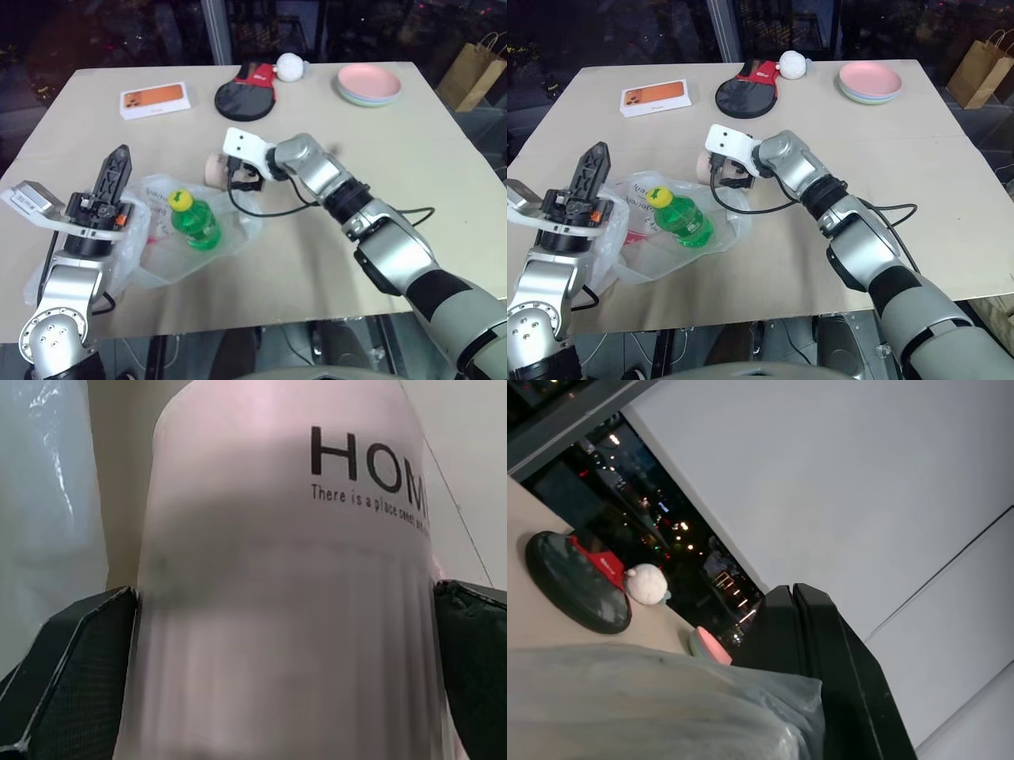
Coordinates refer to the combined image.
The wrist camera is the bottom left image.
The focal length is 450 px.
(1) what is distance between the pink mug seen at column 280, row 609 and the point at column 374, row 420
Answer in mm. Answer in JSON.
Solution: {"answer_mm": 48}
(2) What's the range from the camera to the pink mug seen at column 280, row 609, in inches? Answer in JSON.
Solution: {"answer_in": 3.2}
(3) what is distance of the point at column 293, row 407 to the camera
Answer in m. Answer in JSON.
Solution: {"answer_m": 0.093}
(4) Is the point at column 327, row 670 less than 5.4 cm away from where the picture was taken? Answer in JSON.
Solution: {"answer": false}
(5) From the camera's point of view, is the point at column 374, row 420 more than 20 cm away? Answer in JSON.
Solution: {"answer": false}
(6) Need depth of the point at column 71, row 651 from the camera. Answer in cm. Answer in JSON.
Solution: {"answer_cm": 6.7}
